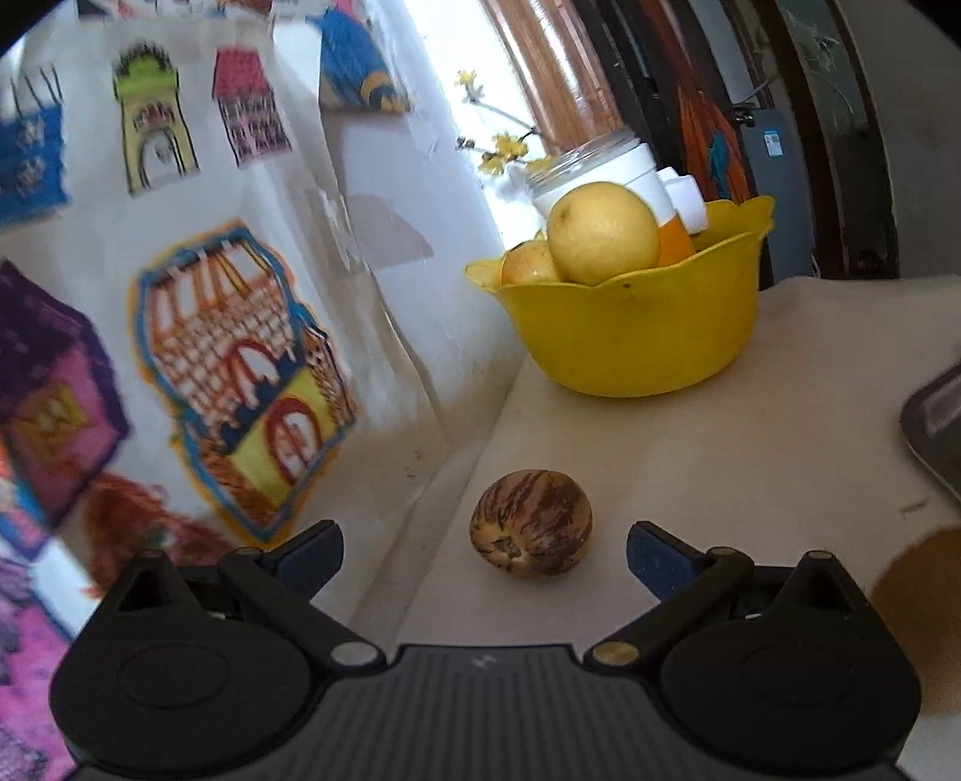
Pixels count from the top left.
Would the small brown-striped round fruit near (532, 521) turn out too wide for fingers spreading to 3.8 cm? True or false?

true

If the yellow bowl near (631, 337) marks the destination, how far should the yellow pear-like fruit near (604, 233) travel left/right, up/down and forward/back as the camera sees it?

2.4 cm right; 4.0 cm down; 4.2 cm forward

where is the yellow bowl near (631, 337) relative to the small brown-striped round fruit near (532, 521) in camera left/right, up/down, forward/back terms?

5.9 cm right; 8.3 cm up; 5.3 cm forward

